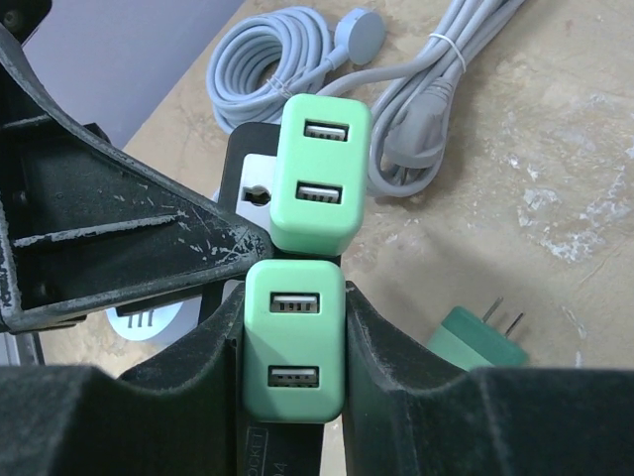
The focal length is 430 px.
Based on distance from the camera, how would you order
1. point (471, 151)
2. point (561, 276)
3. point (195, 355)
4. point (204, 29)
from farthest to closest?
point (204, 29), point (471, 151), point (561, 276), point (195, 355)

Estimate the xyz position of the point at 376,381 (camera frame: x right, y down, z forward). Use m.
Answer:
(0.009, 0.022, 0.067)

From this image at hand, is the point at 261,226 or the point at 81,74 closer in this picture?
the point at 261,226

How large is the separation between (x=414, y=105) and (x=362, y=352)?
8.47 inches

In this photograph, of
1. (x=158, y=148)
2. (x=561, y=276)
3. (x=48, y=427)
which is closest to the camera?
(x=48, y=427)

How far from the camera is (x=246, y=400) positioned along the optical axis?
0.339ft

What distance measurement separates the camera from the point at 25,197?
13.5 centimetres

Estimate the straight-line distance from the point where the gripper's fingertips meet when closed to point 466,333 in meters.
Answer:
0.111

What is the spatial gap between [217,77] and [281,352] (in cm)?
29.7

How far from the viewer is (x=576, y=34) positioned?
259mm

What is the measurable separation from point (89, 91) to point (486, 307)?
449 mm

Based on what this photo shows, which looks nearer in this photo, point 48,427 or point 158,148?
point 48,427

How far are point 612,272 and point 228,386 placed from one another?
0.211 m

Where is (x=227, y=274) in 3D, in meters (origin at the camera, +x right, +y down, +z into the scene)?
(-0.029, 0.012, 0.140)

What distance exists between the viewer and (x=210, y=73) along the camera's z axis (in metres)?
0.348

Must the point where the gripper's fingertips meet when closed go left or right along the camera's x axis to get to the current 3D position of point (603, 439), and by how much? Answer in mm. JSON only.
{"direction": "right", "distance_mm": 29}

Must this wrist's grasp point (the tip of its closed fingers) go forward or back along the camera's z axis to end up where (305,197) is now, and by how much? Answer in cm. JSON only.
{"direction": "back", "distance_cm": 3.2}

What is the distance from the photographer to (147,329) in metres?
0.327

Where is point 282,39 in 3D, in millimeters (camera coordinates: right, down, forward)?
(-26, -151, 327)

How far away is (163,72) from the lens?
0.487m

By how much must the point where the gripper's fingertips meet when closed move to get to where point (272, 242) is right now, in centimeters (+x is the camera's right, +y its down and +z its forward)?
(-0.7, -1.6, -0.9)

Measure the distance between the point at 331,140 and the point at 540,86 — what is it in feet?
0.663

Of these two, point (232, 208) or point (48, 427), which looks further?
point (232, 208)

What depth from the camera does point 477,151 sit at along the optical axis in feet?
0.882

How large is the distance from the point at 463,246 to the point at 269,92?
174mm

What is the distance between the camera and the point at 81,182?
0.140 meters

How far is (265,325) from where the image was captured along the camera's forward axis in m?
0.105
